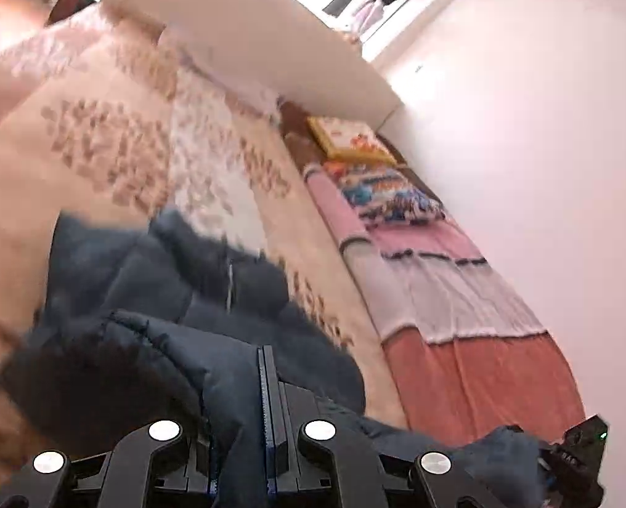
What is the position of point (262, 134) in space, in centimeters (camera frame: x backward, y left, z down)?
(-143.2, 19.0, -47.5)

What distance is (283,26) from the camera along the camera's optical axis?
1.678 meters

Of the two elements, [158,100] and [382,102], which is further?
[382,102]

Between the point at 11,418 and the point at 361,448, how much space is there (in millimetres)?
295

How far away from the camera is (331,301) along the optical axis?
0.838 metres

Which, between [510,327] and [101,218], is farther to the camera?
[510,327]

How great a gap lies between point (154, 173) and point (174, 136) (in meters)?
0.227

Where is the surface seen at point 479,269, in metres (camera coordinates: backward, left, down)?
(-1.276, -0.612, 0.050)

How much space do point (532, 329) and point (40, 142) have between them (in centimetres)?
141.0

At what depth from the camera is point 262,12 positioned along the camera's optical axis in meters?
1.593

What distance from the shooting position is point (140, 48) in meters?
1.147

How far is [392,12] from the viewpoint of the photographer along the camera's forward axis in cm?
246.3

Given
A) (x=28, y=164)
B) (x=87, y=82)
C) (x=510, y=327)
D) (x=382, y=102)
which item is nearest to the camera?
(x=28, y=164)

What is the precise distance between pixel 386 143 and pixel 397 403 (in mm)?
1510

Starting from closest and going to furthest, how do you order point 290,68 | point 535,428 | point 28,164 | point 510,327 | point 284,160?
point 28,164
point 535,428
point 510,327
point 284,160
point 290,68

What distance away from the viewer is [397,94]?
222.1 centimetres

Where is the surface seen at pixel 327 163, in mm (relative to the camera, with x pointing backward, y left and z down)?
(-1527, -66, -372)

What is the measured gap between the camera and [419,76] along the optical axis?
7.263 ft

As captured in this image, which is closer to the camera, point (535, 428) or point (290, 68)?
point (535, 428)

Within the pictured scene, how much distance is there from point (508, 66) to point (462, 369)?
1.699m

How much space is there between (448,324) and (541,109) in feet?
4.012

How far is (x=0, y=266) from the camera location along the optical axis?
0.285 m

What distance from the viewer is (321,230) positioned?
44.67 inches
